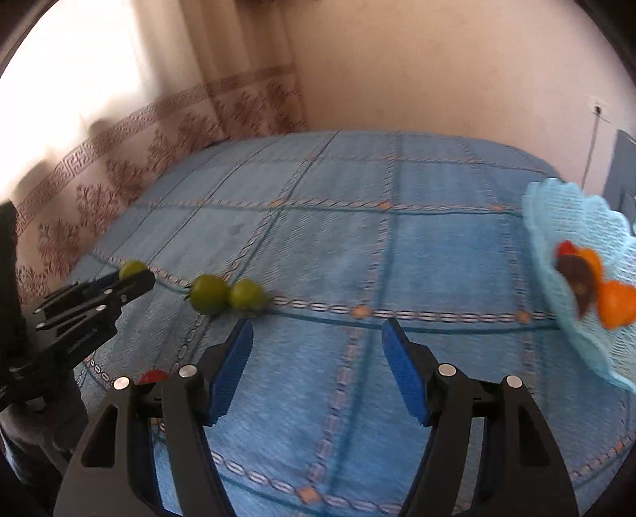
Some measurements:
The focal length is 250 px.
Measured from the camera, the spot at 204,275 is 7.2 inches away.
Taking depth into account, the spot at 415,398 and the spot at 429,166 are 12.2 inches apart.
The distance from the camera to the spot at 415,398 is 2.7 inches.
